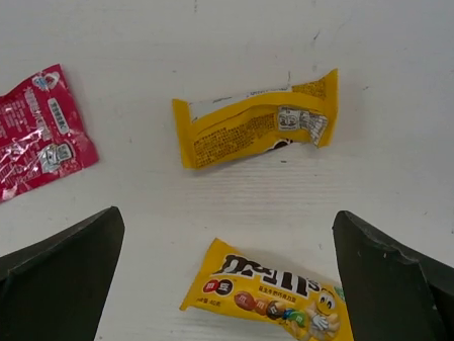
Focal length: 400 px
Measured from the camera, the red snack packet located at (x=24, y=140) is thirteen inches away.
